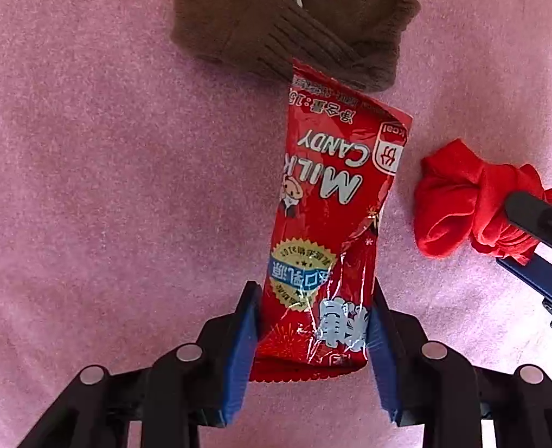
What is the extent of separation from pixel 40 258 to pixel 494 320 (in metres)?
0.253

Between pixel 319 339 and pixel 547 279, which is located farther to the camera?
pixel 547 279

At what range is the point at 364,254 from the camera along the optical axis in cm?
9.1

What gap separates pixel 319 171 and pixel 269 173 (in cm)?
3.6

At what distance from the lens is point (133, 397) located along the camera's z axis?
0.224 ft

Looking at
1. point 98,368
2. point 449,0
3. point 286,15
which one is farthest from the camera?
point 449,0

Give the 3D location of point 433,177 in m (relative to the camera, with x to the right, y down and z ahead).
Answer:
(0.064, -0.019, 0.125)

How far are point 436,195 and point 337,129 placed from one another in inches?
2.37

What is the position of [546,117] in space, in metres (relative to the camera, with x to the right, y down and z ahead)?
(0.164, -0.064, 0.147)

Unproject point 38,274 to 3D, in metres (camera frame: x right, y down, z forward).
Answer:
(-0.096, 0.021, 0.108)

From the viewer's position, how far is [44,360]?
0.384 ft

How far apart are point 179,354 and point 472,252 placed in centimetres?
15.3

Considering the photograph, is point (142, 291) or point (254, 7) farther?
point (142, 291)

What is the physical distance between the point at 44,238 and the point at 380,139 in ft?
0.402

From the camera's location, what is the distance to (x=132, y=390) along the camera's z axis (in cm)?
7.0

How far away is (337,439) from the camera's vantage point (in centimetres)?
17.1

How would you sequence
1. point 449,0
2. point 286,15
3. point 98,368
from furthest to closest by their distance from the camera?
point 449,0 → point 286,15 → point 98,368

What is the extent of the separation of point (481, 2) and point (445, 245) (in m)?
0.127

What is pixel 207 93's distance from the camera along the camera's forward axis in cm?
10.7

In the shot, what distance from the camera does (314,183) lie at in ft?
0.289

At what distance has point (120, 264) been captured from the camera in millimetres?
116

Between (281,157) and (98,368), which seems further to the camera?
(281,157)

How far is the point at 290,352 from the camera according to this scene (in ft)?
0.324
